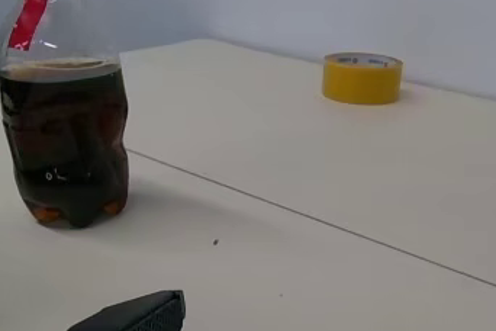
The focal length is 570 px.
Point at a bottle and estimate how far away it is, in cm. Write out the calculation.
Position in the image: (61, 87)
Edges: (0, 86), (121, 72)
Size in pixels = √((121 - 0)² + (86 - 72)²) = 122 px
Actual size ≈ 6.7 cm
Depth = focal length · actual size / size in pixels = 570 · 6.7 / 122 = 31.3 cm
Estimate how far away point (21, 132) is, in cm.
30.7
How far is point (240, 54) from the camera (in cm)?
80.7
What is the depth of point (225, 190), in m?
0.400
